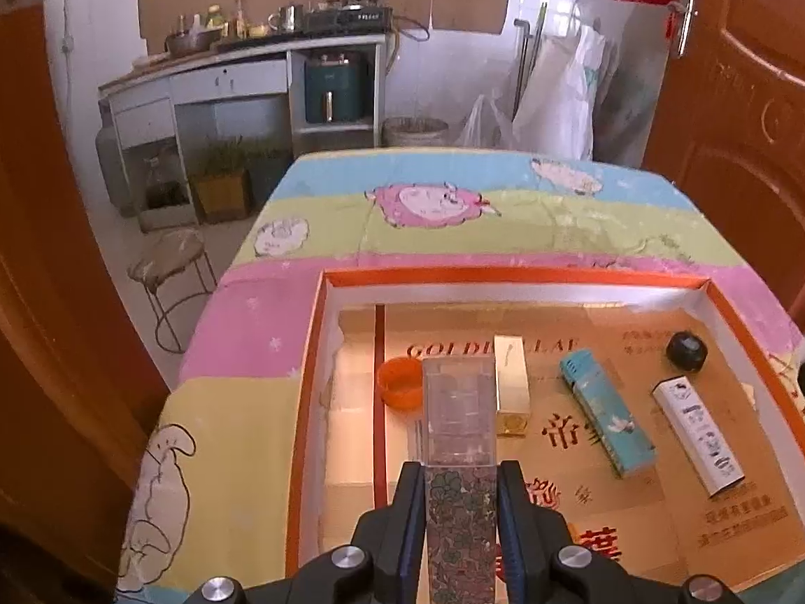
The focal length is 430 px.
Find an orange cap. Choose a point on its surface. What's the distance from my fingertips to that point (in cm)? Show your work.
Where the fingertips would meet: at (462, 475), depth ~ 13.1 cm
Orange cap: at (399, 383), depth ~ 23.9 cm
Forward = object depth - fingertip depth = 23.9 - 13.1 = 10.8 cm
Right of the fingertips ~ -3.5 cm
Down from the fingertips ~ -2.3 cm
Distance = sqrt(forward**2 + right**2 + down**2) = sqrt(10.8**2 + (-3.5)**2 + (-2.3)**2) = 11.6 cm
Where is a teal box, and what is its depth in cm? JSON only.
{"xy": [606, 411], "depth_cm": 22.8}
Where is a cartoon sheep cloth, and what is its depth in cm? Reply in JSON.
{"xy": [468, 204], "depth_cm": 41.9}
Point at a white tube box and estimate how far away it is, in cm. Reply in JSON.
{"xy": [699, 438], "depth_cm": 22.0}
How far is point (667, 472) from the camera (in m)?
0.22
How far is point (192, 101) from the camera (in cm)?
116.4
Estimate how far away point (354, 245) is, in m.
0.35
